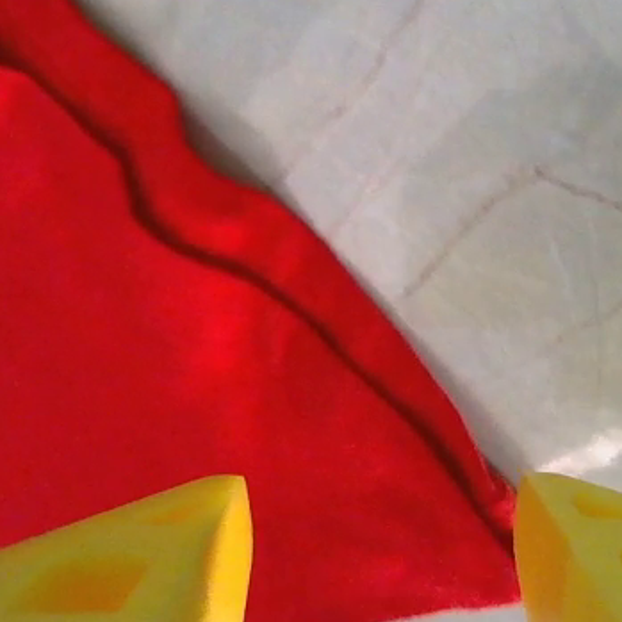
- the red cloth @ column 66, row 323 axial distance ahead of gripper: 5.2 cm
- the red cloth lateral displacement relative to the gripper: Left: 6.3 cm
